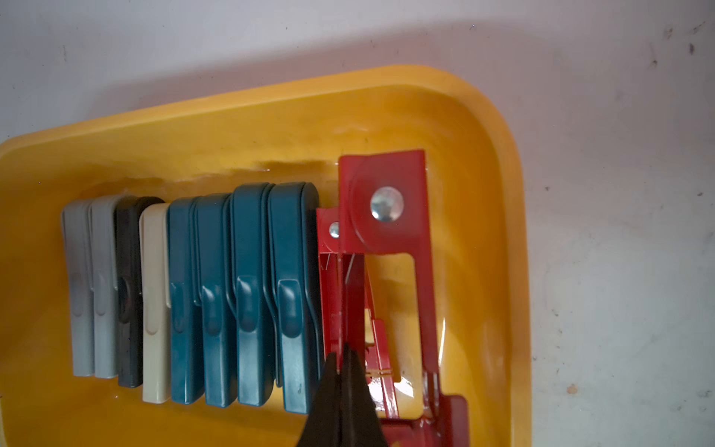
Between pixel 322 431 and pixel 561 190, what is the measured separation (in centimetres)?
17.8

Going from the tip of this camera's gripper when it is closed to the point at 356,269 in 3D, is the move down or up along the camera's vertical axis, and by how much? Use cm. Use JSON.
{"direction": "up", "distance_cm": 3.5}

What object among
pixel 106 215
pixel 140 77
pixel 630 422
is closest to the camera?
pixel 630 422

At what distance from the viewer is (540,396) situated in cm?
16.0

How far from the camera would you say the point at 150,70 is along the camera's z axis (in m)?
0.23

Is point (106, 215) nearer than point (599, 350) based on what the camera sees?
No

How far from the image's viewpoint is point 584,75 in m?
0.15

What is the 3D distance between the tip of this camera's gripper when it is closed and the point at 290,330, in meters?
0.08

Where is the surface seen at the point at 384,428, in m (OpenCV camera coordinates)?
(0.009, 0.049, 0.064)

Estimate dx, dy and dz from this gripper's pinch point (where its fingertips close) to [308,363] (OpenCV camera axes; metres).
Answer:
(-0.028, 0.037, 0.073)

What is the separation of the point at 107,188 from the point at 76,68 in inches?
4.76

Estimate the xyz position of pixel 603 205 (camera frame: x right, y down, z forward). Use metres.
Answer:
(0.152, -0.010, 0.149)

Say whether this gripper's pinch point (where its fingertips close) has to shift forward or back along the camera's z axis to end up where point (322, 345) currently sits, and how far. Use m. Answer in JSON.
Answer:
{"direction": "forward", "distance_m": 0.079}

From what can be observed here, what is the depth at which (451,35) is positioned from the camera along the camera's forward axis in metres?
0.17

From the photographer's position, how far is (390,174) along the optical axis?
79 millimetres

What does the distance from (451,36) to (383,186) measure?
0.484ft

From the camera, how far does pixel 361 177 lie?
80 millimetres

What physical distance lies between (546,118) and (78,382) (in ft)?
1.39

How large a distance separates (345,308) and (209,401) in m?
0.17

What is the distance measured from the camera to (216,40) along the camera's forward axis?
208mm

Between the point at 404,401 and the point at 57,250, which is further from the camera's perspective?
the point at 57,250

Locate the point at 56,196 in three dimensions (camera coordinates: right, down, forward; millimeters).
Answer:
(-261, -22, 223)

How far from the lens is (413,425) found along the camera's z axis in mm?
88

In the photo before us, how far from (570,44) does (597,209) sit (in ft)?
0.31

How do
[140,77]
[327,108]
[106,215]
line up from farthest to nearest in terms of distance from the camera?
[140,77] → [106,215] → [327,108]

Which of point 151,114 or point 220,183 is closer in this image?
point 151,114

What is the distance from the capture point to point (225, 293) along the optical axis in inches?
6.97
